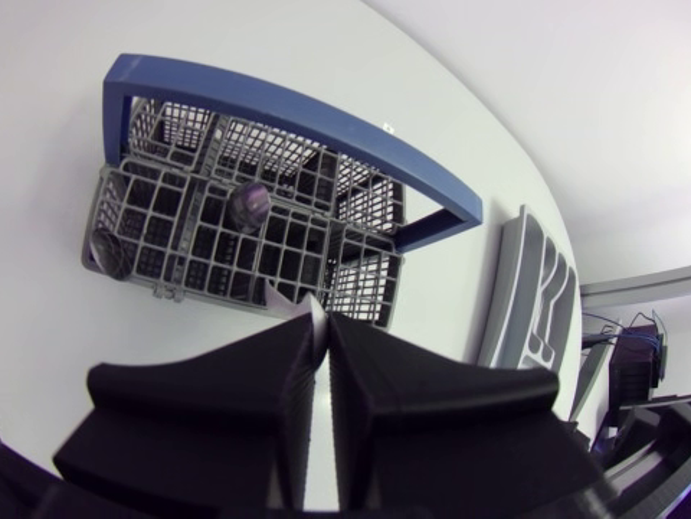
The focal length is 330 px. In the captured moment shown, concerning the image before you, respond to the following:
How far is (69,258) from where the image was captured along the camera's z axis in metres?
0.221

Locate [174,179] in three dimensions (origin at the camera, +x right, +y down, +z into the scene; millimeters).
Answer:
(-104, -48, 175)

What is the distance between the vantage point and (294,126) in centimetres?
11.6

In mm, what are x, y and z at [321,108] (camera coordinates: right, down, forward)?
(-9, -60, 121)

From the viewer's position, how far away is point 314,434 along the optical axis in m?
0.321

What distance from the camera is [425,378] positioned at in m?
0.050

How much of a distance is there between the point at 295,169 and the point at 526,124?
65.4 centimetres

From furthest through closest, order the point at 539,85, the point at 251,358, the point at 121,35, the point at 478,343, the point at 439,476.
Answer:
the point at 539,85
the point at 478,343
the point at 121,35
the point at 251,358
the point at 439,476

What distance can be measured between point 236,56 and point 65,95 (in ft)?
0.715

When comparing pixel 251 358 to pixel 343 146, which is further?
pixel 343 146

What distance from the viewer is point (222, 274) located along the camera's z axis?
0.188m

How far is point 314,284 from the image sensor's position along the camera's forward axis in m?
0.218

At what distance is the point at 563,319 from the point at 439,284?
39.5 centimetres

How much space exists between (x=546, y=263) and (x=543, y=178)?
1.063ft

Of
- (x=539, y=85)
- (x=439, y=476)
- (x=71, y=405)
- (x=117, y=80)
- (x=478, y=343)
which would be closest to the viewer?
(x=439, y=476)

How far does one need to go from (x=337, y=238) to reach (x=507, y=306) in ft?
1.130

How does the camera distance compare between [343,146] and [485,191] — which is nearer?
[343,146]

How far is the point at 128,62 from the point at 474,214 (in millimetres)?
185

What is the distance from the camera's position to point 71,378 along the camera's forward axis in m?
0.205

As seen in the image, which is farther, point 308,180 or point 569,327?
point 569,327

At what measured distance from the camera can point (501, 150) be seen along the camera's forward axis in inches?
23.96

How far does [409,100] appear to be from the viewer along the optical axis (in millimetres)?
477

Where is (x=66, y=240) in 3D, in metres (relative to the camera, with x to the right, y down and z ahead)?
(-0.256, -0.013, 0.220)
